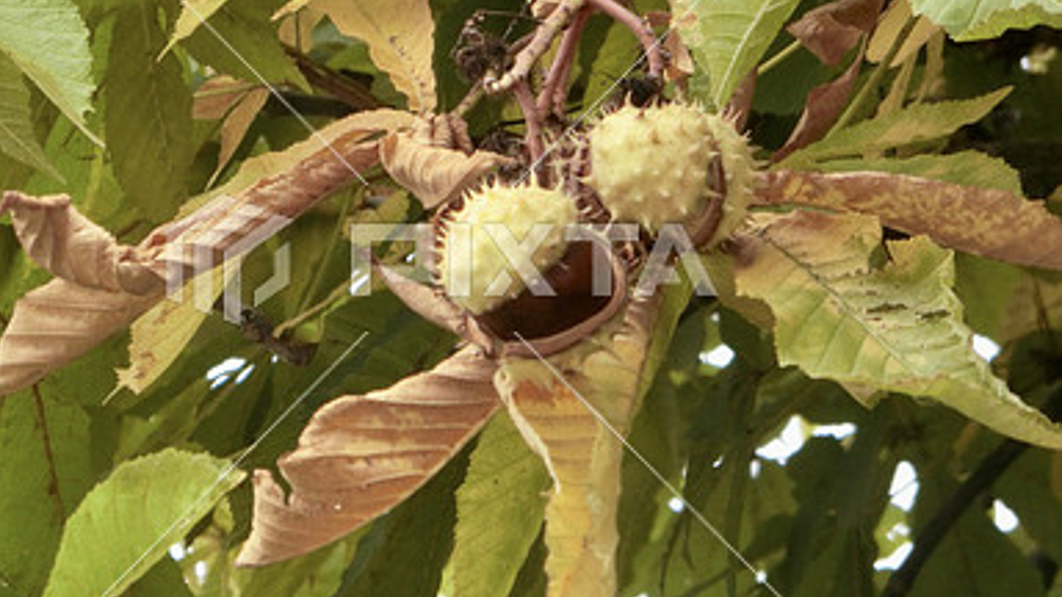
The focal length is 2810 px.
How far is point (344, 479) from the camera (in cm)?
87.4
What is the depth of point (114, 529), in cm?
94.3
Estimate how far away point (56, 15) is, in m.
1.00
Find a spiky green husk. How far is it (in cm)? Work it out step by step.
Pixel: (670, 167)
Edges: (593, 153), (750, 181)
Apparent size = √((750 − 593)² + (181 − 153)²) = 159 px
Physical size ≈ 5.0 cm
Depth = focal length × physical size ÷ apparent size = 2810 × 5.0 ÷ 159 = 88.4 cm
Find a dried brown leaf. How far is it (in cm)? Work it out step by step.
Pixel: (369, 457)
Edges: (239, 556), (493, 366)
Apparent size = √((493 − 239)² + (556 − 366)²) = 317 px
Physical size ≈ 9.9 cm
Depth = focal length × physical size ÷ apparent size = 2810 × 9.9 ÷ 317 = 87.8 cm
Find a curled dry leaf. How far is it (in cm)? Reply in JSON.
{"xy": [159, 261], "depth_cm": 89.6}
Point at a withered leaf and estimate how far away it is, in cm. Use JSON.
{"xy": [582, 457], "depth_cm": 84.9}
